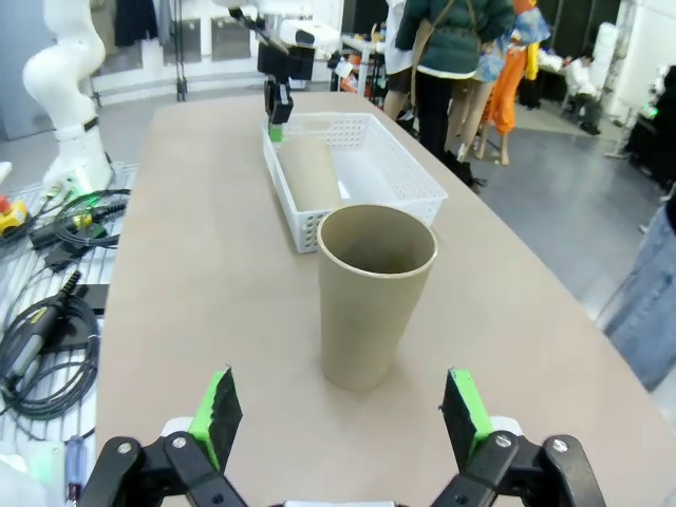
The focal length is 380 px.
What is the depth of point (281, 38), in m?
0.506
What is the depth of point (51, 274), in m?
0.610
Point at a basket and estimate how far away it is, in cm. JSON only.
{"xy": [378, 173], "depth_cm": 68.2}
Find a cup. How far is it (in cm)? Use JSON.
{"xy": [378, 250], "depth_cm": 31.9}
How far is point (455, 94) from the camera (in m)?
2.183
